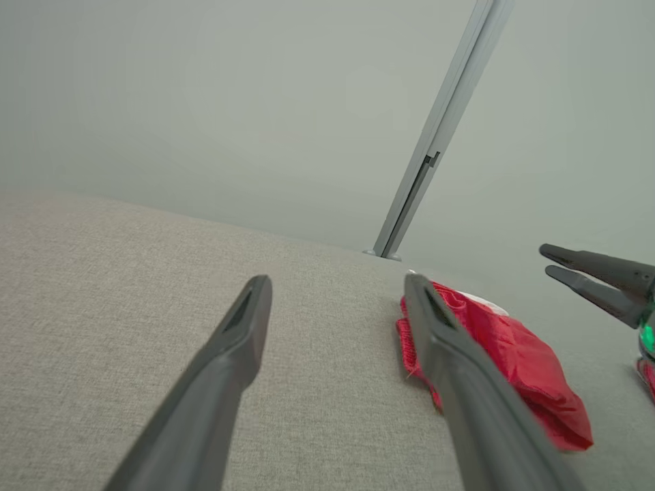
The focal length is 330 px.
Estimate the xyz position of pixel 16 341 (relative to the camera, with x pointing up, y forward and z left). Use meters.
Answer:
(-0.062, 0.217, 0.203)

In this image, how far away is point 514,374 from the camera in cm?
24.0

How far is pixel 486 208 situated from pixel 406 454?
68.9 cm

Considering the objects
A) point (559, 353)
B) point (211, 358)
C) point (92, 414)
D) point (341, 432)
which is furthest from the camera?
point (559, 353)

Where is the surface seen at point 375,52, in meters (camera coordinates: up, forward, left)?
(0.347, 0.606, -0.086)

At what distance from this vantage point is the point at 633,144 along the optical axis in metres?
0.71

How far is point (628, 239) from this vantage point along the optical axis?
0.83 metres

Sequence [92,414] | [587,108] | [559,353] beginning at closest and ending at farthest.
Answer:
[92,414] < [559,353] < [587,108]

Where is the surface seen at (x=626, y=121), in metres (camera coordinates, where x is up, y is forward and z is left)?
(0.272, 0.685, -0.651)

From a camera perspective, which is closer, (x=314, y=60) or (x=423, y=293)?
(x=423, y=293)

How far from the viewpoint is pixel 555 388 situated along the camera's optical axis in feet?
0.79

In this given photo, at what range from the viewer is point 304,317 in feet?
1.03

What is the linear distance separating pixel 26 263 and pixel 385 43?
0.60 metres

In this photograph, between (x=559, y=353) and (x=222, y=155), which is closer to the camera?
(x=559, y=353)

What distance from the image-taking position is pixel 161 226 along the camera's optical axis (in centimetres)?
40.1

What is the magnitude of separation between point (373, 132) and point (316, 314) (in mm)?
467

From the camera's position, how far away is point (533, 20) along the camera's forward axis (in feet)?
1.96

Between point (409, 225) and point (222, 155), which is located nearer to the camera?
point (222, 155)

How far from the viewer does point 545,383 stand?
0.24 m

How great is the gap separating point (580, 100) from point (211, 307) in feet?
2.65

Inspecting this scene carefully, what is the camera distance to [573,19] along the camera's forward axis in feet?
1.96

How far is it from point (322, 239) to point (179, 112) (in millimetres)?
376

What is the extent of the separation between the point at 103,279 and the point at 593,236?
103.8cm
